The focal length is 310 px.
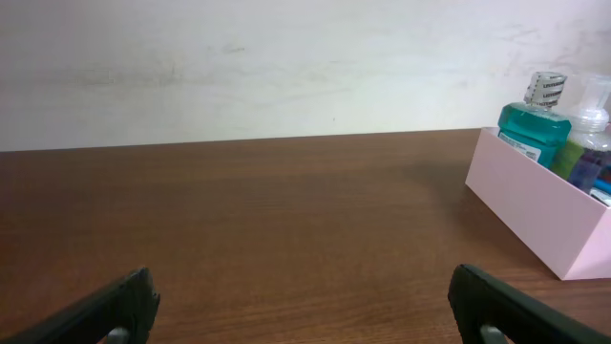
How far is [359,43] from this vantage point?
1.840 feet

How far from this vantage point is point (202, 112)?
23.21 inches

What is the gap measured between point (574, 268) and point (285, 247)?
29.4 centimetres

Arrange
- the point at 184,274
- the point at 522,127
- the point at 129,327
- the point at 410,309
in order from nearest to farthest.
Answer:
1. the point at 129,327
2. the point at 410,309
3. the point at 184,274
4. the point at 522,127

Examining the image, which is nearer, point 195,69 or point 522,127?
point 522,127

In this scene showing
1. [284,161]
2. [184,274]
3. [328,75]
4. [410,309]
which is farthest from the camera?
[328,75]

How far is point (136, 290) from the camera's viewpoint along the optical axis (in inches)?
3.34

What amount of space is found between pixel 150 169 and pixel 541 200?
21.63 inches

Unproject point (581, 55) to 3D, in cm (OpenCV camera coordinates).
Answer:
(55.7, -23.6, 62.1)

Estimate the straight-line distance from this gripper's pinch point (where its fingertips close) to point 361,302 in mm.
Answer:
222

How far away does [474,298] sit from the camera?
83 millimetres

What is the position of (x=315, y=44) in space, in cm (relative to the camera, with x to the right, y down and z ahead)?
(1.6, -22.9, 55.3)

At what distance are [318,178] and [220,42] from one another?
29.1 cm

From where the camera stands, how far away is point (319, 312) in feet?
0.929

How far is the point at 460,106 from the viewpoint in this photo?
0.646 metres

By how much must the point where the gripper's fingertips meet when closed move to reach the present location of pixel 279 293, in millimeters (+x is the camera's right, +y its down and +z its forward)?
(-25, 84, 206)

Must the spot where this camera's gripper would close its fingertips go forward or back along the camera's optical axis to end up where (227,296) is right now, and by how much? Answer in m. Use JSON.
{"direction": "forward", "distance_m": 0.202}

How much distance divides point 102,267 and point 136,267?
36 millimetres

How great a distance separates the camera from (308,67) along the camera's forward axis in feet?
1.875

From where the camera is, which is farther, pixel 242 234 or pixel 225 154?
pixel 225 154

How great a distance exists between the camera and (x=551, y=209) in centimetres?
32.1

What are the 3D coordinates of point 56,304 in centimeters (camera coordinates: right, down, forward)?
(-23.6, 12.4, 29.0)

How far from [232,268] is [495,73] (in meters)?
0.623

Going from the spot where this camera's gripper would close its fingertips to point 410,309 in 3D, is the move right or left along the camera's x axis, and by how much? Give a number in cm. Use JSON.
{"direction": "right", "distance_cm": 9.7}

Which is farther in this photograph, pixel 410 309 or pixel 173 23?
pixel 173 23

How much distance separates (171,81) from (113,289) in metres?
0.552

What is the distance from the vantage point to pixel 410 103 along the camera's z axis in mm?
630
